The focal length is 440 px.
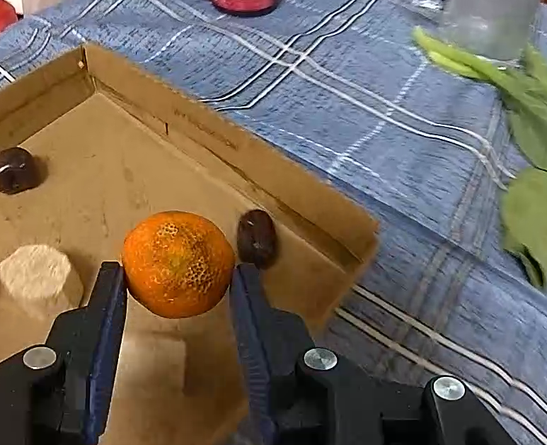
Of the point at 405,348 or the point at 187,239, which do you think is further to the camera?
the point at 405,348

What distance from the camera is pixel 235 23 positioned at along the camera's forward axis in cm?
30.6

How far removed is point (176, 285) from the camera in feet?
0.361

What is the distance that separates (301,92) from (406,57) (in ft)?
0.321

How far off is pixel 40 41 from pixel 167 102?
0.486 ft

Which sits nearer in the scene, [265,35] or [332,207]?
[332,207]

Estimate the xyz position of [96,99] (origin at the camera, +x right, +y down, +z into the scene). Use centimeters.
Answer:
(-11.1, -7.8, 25.2)

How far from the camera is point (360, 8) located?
1.106 ft

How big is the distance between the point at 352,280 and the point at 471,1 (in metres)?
0.244

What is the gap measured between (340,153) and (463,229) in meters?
0.080

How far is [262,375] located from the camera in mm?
84

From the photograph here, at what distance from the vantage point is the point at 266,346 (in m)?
0.089

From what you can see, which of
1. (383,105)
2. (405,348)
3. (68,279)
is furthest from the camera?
(383,105)

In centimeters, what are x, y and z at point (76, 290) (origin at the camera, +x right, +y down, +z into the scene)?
(-8.3, 3.1, 17.2)

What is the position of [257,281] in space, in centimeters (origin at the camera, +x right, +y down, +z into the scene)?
(-0.4, 1.5, 11.2)

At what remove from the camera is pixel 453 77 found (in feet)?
0.968

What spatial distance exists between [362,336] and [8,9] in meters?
0.714

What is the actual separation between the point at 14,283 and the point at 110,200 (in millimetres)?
71

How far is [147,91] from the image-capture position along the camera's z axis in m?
0.218

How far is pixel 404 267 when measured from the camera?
0.686 ft

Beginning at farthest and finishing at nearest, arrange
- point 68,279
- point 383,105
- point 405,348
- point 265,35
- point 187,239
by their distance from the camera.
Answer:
point 265,35
point 383,105
point 405,348
point 68,279
point 187,239

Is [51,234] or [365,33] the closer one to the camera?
[51,234]

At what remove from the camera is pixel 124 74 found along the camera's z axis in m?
0.221
